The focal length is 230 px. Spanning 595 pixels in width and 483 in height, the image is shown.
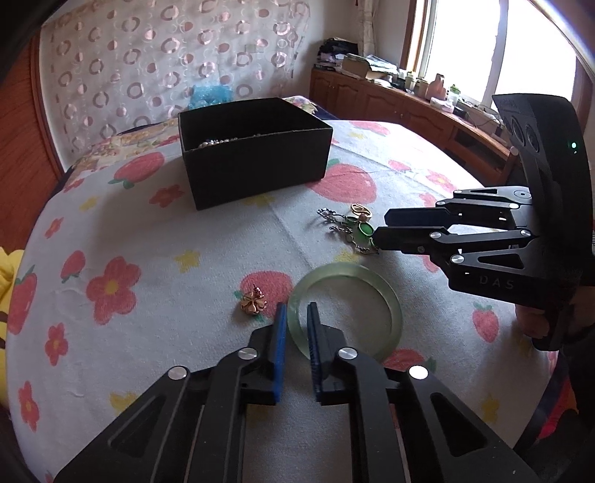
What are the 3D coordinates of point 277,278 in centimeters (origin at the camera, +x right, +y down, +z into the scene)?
(-1.2, 1.7, 14.5)

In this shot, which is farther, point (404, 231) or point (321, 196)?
point (321, 196)

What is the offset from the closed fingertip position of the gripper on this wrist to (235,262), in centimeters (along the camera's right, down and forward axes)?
(-4.1, -2.9, 2.0)

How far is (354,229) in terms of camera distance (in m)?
0.177

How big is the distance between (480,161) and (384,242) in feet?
4.026

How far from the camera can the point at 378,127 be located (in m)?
0.360

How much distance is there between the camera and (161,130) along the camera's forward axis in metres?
0.948

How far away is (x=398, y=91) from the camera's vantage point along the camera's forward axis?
3.724 ft

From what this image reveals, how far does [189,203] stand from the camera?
0.185 m

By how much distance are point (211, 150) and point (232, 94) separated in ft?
6.629

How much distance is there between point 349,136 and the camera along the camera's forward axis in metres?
0.308

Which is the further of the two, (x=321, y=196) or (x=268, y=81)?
(x=268, y=81)

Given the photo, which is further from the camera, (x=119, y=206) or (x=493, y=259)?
(x=119, y=206)

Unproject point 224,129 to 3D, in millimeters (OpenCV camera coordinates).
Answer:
(-87, -148, 237)

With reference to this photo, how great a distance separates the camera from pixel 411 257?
0.167 m

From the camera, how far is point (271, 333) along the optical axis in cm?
9.2

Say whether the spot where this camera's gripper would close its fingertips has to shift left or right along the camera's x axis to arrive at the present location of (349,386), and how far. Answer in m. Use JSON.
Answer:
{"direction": "right", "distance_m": 0.017}

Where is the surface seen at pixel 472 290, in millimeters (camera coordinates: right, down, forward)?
(86, 18, 87)

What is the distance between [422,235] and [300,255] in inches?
3.29

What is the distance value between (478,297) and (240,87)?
2.154 m

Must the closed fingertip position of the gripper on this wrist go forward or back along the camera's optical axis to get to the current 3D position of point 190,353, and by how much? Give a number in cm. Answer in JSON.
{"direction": "back", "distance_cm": 2.2}

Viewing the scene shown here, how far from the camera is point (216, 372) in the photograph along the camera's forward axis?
0.064 m

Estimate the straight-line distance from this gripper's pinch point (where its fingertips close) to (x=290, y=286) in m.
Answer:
0.019

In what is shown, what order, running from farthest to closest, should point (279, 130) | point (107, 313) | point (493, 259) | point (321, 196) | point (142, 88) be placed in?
point (142, 88)
point (279, 130)
point (321, 196)
point (107, 313)
point (493, 259)

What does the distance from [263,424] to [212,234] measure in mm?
132

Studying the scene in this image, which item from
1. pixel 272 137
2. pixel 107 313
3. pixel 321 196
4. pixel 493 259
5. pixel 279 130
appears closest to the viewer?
pixel 493 259

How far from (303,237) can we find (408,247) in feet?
0.249
